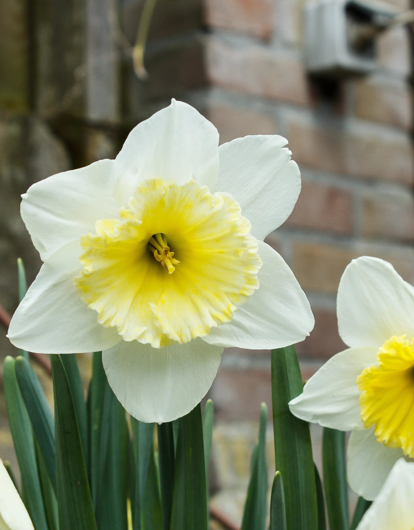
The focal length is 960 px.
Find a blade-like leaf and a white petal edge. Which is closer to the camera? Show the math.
Blade-like leaf: at (96, 421), depth ≈ 38.7 cm
White petal edge: at (160, 378), depth ≈ 32.2 cm
Comparison: 32.2 < 38.7
Answer: white petal edge
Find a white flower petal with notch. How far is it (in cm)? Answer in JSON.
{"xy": [58, 311], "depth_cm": 31.9}
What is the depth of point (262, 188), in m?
0.333
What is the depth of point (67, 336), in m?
0.317
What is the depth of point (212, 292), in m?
0.336
